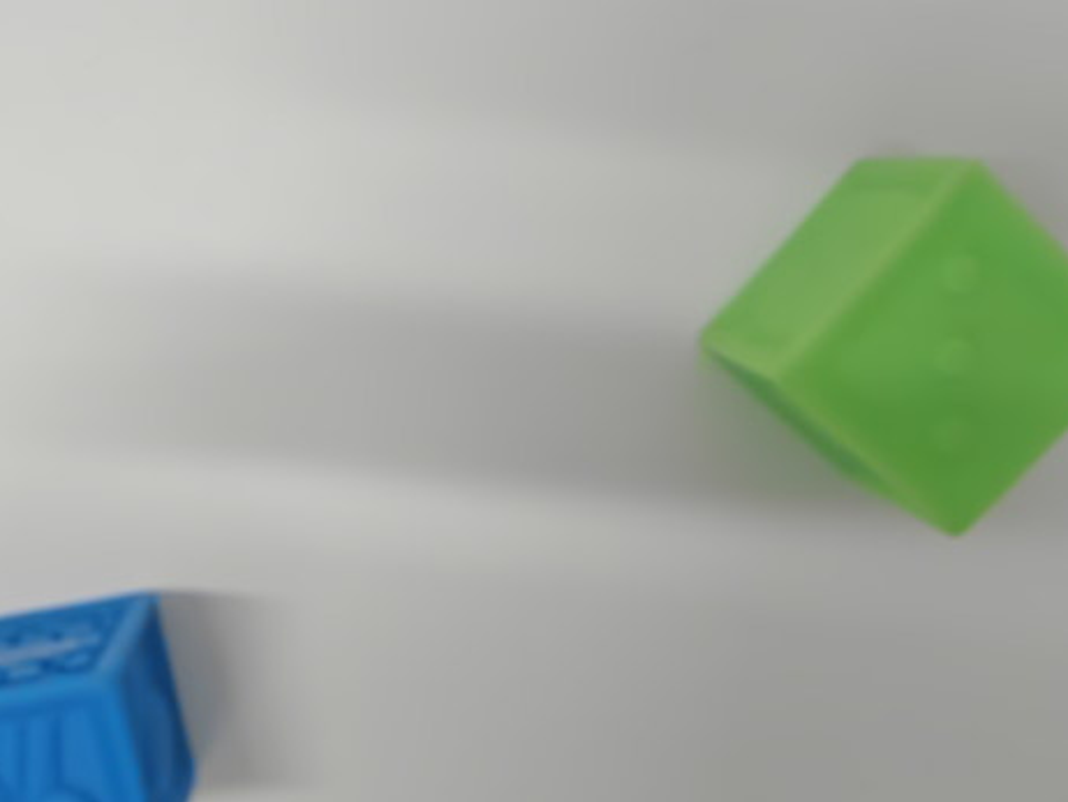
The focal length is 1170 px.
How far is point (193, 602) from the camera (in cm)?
30.3
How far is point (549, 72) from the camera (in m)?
0.269
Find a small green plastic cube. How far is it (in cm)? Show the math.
Position in the image: (918, 329)
Endpoints: (806, 222), (1051, 444)
Span in the image = √((1051 − 806)² + (444 − 222)²) = 331 px
Physical span ≈ 7.2 cm
Depth = focal length × physical span ÷ span in the image = 1170 × 7.2 ÷ 331 = 25.5 cm
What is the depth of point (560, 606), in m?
0.304
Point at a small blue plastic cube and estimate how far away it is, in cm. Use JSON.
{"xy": [33, 745], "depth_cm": 25.9}
